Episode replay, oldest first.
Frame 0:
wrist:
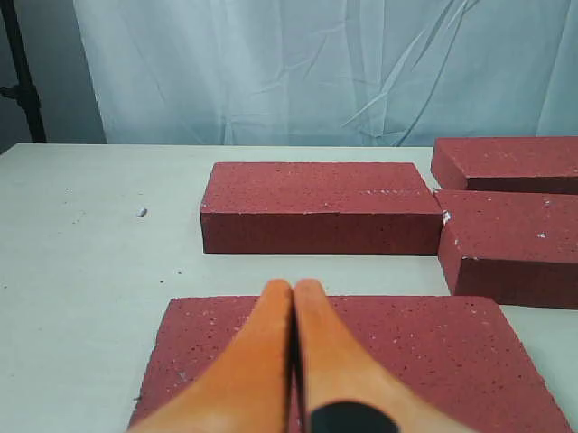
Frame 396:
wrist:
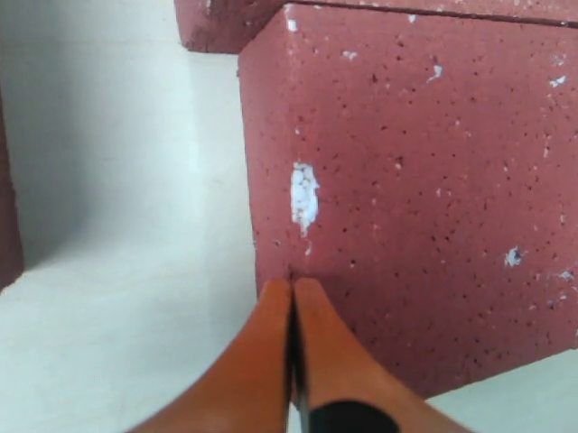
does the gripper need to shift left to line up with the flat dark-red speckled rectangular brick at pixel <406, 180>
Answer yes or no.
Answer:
No.
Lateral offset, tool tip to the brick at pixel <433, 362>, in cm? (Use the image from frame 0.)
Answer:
8.8 centimetres to the right.
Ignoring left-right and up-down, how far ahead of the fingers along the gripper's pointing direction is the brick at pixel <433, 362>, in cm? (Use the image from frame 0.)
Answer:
12.3 centimetres.
